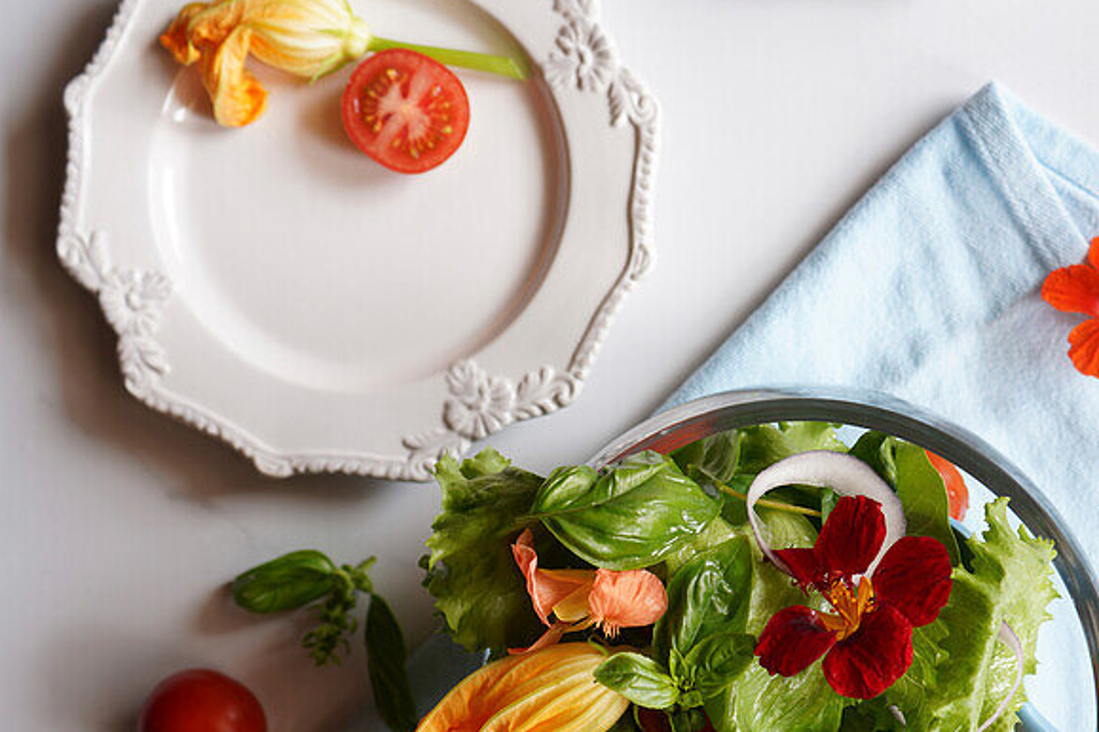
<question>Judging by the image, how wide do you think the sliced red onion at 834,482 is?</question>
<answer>1.8 inches</answer>
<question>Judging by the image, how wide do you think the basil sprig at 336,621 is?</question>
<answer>1.8 inches</answer>
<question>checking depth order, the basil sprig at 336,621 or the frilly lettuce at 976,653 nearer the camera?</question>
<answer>the frilly lettuce</answer>
